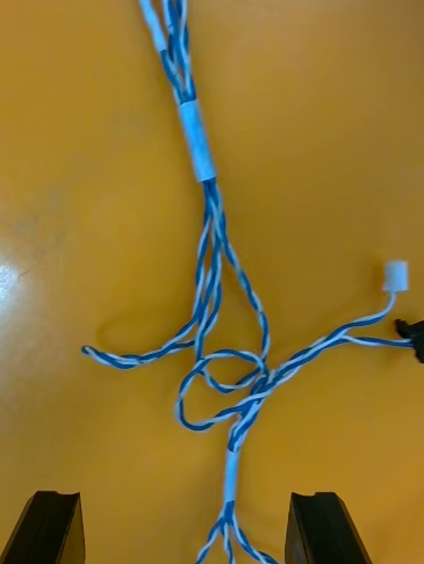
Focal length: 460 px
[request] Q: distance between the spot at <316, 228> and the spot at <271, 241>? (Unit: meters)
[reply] about 0.013 m
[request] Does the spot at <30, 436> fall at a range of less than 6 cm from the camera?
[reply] no
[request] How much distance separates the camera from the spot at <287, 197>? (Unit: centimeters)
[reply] about 12.8 cm
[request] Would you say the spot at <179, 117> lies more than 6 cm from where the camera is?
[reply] yes
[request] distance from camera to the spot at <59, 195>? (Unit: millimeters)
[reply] about 123 mm
